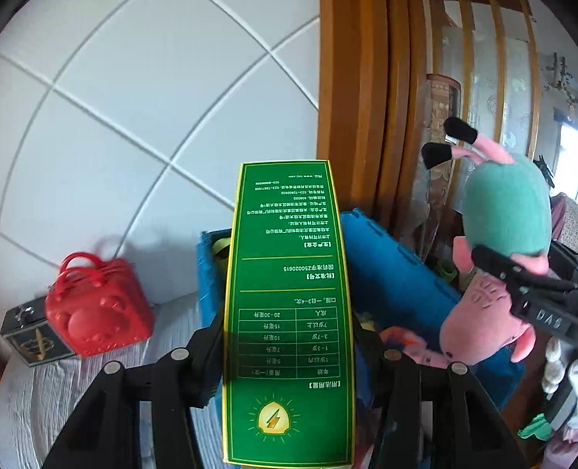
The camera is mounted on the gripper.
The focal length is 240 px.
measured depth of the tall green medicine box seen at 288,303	100 mm
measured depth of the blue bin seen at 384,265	500 mm
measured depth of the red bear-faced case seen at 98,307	411 mm
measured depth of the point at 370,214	800 mm
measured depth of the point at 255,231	120 mm
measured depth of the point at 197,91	478 mm
